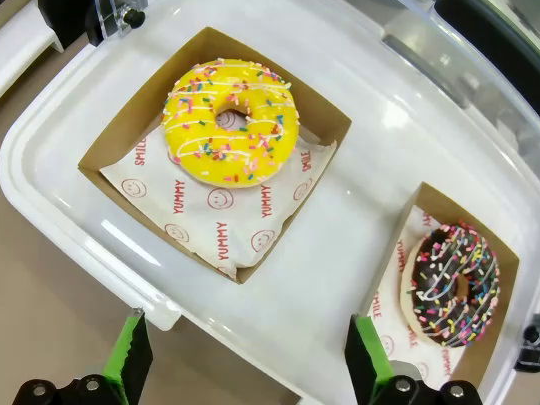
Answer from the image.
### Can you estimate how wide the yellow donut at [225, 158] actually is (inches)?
3.6 in.

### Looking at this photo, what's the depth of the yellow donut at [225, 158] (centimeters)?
22.4 cm.

